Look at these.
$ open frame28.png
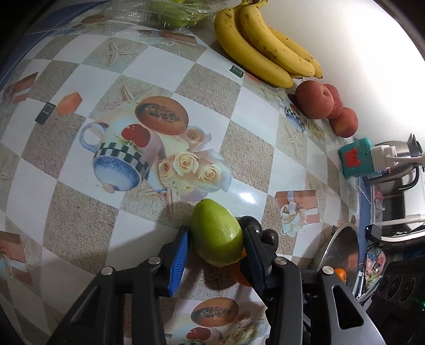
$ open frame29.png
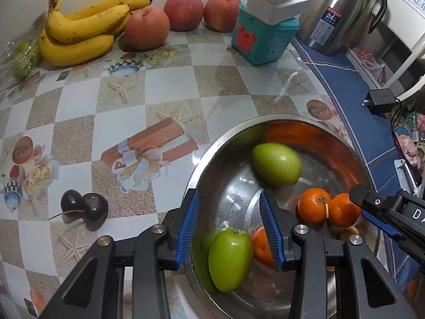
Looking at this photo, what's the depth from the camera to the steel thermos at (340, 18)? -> 280 millimeters
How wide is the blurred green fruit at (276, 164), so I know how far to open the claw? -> 51 millimeters
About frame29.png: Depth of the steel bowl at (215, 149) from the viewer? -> 160 millimeters
